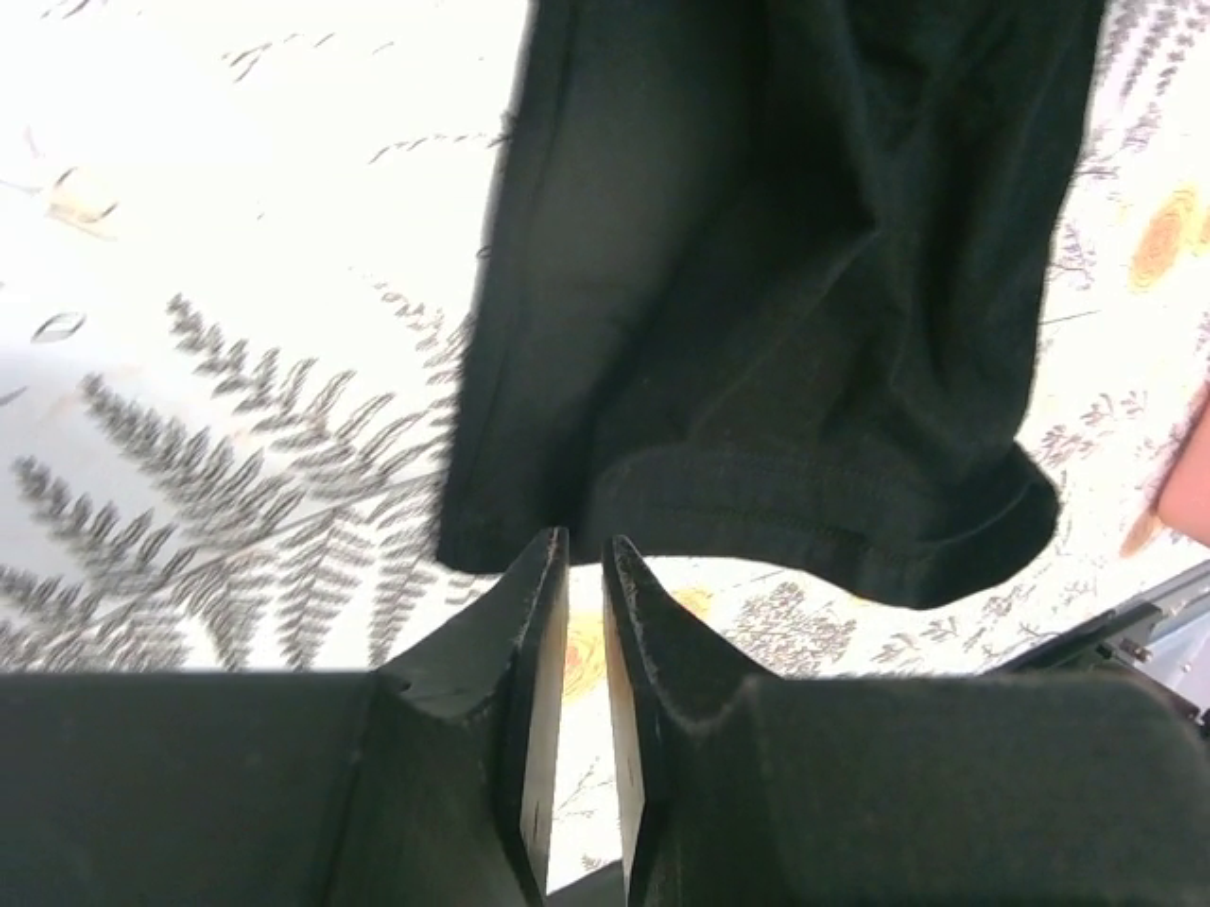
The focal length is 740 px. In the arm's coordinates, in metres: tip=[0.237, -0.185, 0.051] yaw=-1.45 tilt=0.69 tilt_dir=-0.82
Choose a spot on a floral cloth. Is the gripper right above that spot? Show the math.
Floral cloth: pixel (246, 189)
Going straight down, the gripper lands at: (510, 483)
Gap right in the image ≈ -0.043 m
Gap up in the image ≈ 0.069 m
Image right, in the arm's axes = (cos(yaw), sin(yaw)) = (cos(-1.45), sin(-1.45)) = (0.121, -0.993)
Image up, in the arm's axes = (-sin(yaw), cos(yaw)) = (0.993, 0.121)
Move = gap right × image right + gap up × image up = -0.043 × (0.121, -0.993) + 0.069 × (0.993, 0.121) = (0.063, 0.051) m
Target = tip + move = (0.237, -0.185) + (0.063, 0.051) = (0.300, -0.134) m
Length of the move = √(0.063² + 0.051²) = 0.081 m
Lined up (within 0.02 m)? 0.081 ≥ 0.02, so no
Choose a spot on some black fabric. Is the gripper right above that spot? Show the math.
Black fabric: pixel (753, 341)
Going straight down, the gripper lands at: (510, 483)
Gap right in the image ≈ 0.050 m
Gap up in the image ≈ 0.032 m
Image right, in the arm's axes = (cos(yaw), sin(yaw)) = (cos(-1.45), sin(-1.45)) = (0.121, -0.993)
Image up, in the arm's axes = (-sin(yaw), cos(yaw)) = (0.993, 0.121)
Move = gap right × image right + gap up × image up = 0.050 × (0.121, -0.993) + 0.032 × (0.993, 0.121) = (0.038, -0.046) m
Target = tip + move = (0.237, -0.185) + (0.038, -0.046) = (0.275, -0.231) m
Length of the move = √(0.038² + (-0.046)²) = 0.060 m
Lined up (within 0.02 m)? 0.060 ≥ 0.02, so no
